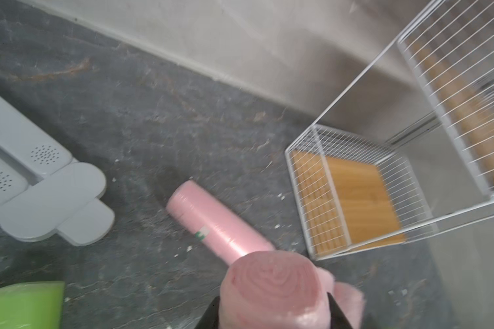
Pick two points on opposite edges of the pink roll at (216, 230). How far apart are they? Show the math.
Actual span ≈ 4.5 cm
Opposite edges: (205, 244), (231, 212)
Apparent span = √((231 − 205)² + (244 − 212)²) = 41 px
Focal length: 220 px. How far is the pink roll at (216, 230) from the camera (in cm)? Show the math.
Distance = focal length × actual span ÷ apparent span = 220 × 4.5 ÷ 41 = 24.1 cm
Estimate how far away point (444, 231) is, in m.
0.607
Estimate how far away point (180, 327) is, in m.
0.230
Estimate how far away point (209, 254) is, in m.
0.276
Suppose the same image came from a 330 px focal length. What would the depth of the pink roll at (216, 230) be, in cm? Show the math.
Distance = focal length × actual span ÷ apparent span = 330 × 4.5 ÷ 41 = 36.2 cm
